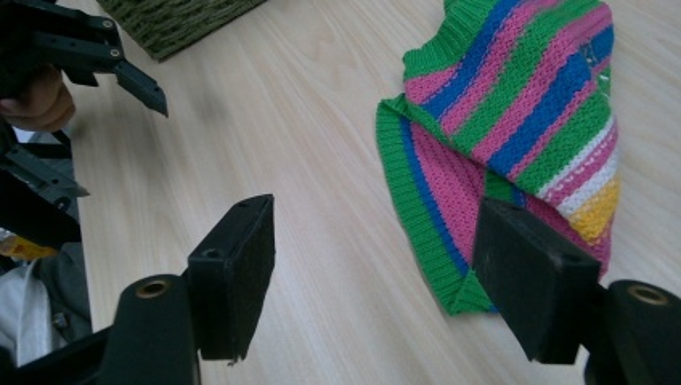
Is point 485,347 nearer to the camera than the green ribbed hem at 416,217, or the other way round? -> Point 485,347.
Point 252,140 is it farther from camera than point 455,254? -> Yes.
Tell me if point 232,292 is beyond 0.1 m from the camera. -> No.
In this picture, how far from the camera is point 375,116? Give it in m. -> 0.253 m.
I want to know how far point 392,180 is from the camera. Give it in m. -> 0.226 m.
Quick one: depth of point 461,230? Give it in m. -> 0.203 m.
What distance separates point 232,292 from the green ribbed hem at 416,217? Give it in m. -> 0.159 m.
